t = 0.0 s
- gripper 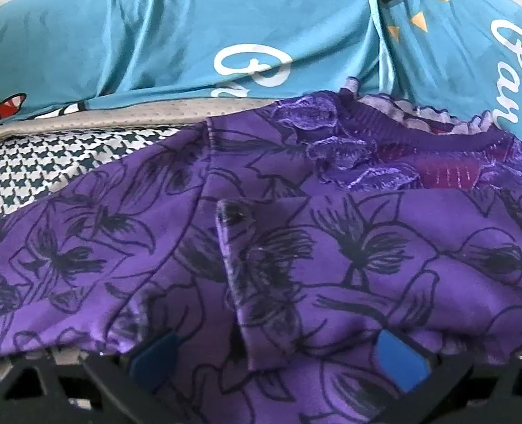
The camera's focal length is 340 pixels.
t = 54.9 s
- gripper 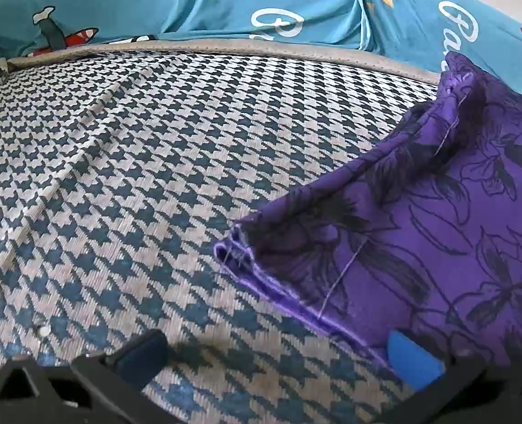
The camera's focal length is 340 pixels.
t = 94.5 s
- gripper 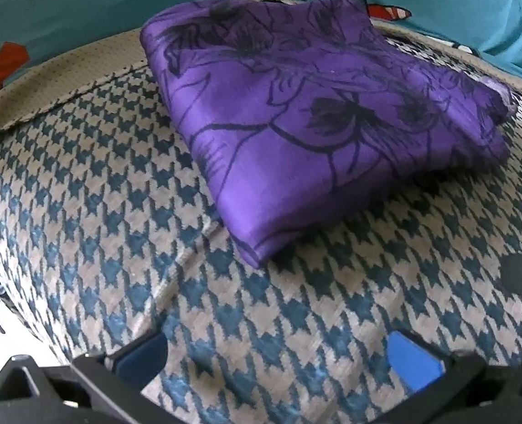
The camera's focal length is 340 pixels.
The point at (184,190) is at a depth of 21.1 cm.
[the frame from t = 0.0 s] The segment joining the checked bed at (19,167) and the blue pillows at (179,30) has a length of 21.2 cm.
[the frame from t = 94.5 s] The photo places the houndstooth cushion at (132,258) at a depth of 18.0 cm.
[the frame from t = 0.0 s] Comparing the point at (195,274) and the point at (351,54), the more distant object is the point at (351,54).
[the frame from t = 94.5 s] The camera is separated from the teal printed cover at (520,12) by 30.3 cm.
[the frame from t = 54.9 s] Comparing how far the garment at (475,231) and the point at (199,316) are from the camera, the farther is the garment at (475,231).
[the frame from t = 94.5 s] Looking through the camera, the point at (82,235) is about 19.1 cm away.
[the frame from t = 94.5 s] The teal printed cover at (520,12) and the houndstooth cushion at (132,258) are 54.2 cm apart.
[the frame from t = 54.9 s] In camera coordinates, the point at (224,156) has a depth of 26.9 cm.
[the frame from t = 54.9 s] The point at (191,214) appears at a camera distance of 21.7 cm.
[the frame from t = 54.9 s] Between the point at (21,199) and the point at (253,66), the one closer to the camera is the point at (21,199).
